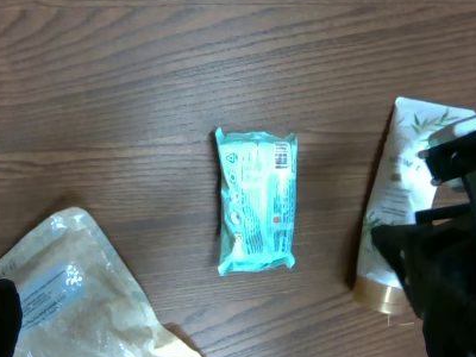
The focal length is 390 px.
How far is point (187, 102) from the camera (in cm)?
35.9
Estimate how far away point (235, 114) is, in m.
0.369
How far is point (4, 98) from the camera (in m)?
0.327
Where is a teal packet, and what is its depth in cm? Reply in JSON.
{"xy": [257, 156], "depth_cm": 34.8}
